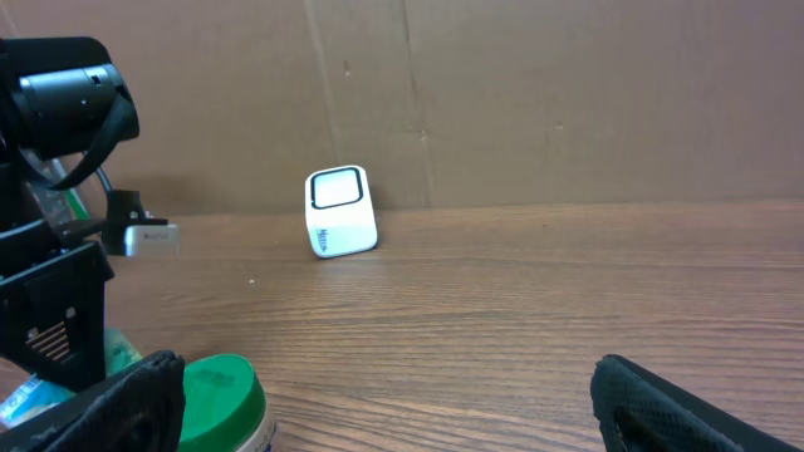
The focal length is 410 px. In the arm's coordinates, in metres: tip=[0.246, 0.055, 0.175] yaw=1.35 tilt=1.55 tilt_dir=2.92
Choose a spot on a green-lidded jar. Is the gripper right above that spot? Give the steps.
Green-lidded jar: at (228, 425)
Going straight down, the gripper lands: below the image
Offset right in the image ≈ -0.112 m
Offset up in the image ≈ 0.082 m
Image right, in the arm's axes = (cos(yaw), sin(yaw)) = (cos(1.35), sin(1.35)) = (0.219, 0.976)
Image up, in the arm's axes = (-sin(yaw), cos(yaw)) = (-0.976, 0.219)
Move = offset right × image right + offset up × image up = -0.112 × (0.219, 0.976) + 0.082 × (-0.976, 0.219) = (-0.105, -0.091) m
Goal = tip + move = (0.246, 0.055) + (-0.105, -0.091) = (0.141, -0.036) m
Distance to move = √((-0.105)² + (-0.091)²) = 0.139 m
Lined up (within 0.02 m)? 0.139 ≥ 0.02, so no
